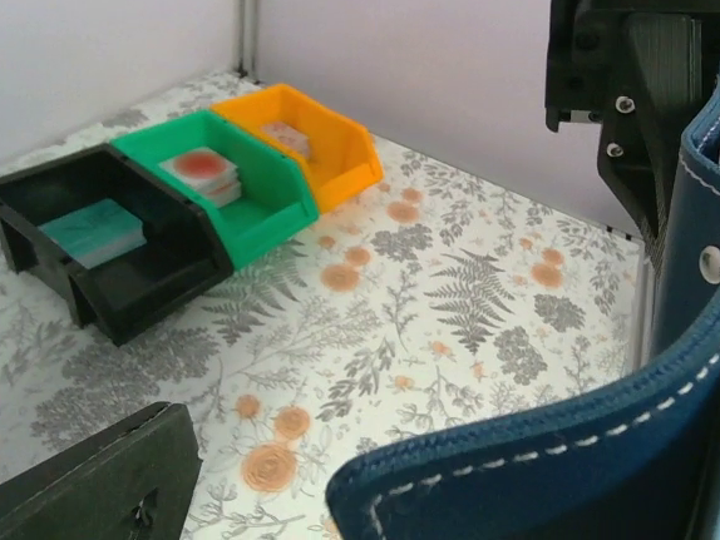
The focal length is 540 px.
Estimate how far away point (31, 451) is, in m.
0.380
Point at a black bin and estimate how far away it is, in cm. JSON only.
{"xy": [44, 188], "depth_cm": 49.4}
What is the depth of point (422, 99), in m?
0.846
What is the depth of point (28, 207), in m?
0.487
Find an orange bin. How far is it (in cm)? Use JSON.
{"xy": [262, 108], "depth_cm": 68.9}
